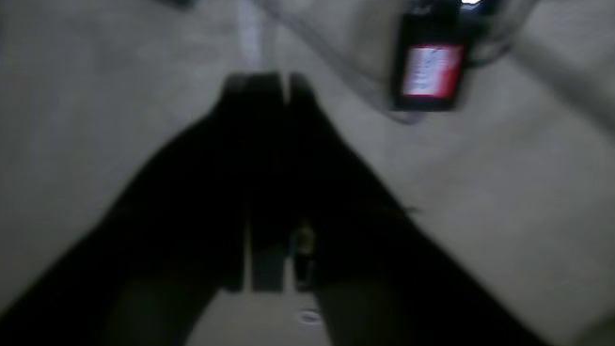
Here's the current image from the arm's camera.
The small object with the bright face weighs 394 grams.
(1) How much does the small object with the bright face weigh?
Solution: 394 grams
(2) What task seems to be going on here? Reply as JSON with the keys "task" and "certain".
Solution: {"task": "unclear; the view is too dark and blurry to tell", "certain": false}
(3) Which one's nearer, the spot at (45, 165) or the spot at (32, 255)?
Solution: spot at (45, 165)
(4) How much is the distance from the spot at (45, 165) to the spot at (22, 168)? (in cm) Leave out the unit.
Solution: 4.4
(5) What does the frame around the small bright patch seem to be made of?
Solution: Possibly dark plastic
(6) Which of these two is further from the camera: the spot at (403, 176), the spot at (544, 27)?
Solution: spot at (403, 176)
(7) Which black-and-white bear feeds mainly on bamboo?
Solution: The giant panda
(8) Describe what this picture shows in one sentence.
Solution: A dim, blurry view of a greyish surface with a large dark shape rising from the bottom and a small black-framed object with a glowing red and pink face near the top right.
